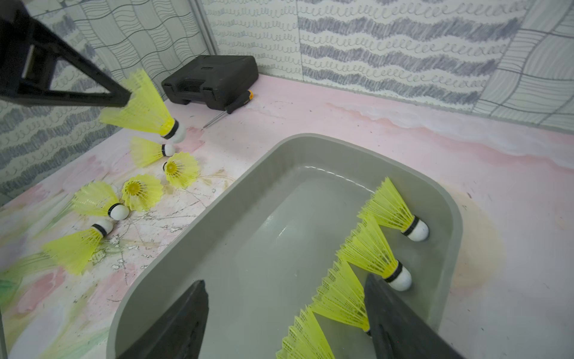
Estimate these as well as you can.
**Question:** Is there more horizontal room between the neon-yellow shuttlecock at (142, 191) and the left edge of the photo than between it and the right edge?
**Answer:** no

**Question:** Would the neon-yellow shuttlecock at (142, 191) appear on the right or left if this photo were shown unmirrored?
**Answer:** left

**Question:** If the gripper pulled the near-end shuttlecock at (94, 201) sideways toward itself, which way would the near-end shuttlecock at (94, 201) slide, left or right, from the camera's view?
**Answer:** right

